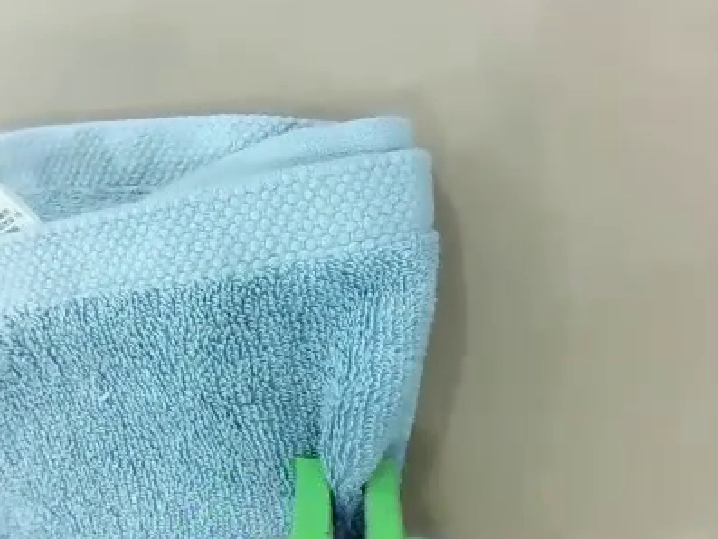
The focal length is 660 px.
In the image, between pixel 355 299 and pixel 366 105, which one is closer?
pixel 355 299

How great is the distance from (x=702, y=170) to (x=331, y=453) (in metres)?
0.111

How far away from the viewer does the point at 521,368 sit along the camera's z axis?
0.155 meters

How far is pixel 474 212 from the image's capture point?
158 millimetres

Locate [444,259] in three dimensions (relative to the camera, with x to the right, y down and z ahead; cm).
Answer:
(2.1, -0.3, 16.0)

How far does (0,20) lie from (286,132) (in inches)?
5.03

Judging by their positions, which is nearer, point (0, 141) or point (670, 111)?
point (670, 111)

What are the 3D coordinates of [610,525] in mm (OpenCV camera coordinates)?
(65, 64, 149)

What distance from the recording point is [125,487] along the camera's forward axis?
0.482 feet

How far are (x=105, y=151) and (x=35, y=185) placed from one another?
25 millimetres

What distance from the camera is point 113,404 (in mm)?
142

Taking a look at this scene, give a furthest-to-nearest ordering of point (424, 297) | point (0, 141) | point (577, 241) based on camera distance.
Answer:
point (0, 141), point (577, 241), point (424, 297)

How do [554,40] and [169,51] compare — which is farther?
[169,51]

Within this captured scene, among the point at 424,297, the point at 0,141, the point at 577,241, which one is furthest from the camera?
the point at 0,141

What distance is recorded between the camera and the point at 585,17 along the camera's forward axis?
0.499ft

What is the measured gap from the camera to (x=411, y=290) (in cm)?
13.1

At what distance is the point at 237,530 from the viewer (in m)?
0.145

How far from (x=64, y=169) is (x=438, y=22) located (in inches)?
4.38

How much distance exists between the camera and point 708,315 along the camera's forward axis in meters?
0.145

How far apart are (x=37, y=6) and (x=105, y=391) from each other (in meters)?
0.138

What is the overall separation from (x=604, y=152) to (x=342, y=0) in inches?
3.11

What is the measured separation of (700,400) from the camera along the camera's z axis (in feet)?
0.475

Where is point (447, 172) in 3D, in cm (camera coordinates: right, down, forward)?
(2.2, -2.4, 16.0)
